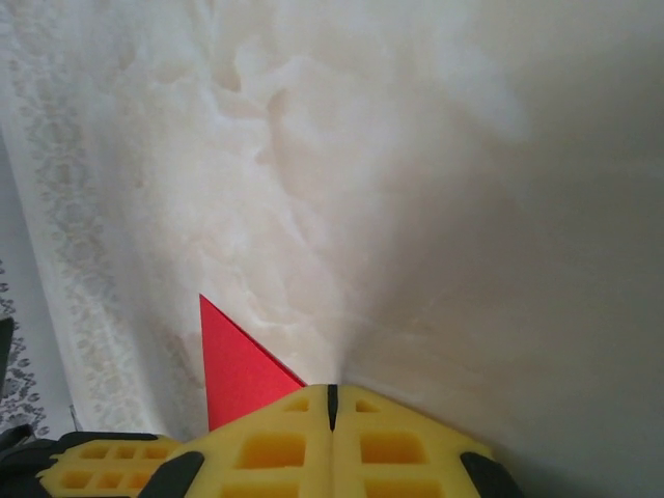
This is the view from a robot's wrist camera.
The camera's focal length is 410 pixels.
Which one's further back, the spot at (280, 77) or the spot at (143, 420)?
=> spot at (143, 420)
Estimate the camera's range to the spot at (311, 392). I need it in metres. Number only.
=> 0.085
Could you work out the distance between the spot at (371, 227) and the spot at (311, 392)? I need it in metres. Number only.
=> 0.037
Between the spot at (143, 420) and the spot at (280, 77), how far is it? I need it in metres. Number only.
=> 0.257
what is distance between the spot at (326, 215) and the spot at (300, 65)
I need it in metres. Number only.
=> 0.030
